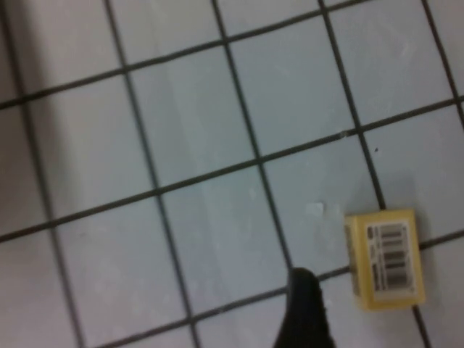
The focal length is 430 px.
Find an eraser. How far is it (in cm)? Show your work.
Pixel: (384, 257)
Endpoints: (378, 211), (390, 308)
Apparent span = √((390 - 378)² + (308 - 211)²) = 98 px
True span ≈ 3.6 cm
Depth = focal length · true span / apparent span = 430 · 3.6 / 98 = 15.8 cm
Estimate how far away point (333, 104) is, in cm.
17.5
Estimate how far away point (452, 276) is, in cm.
17.3
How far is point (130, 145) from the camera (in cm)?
17.1
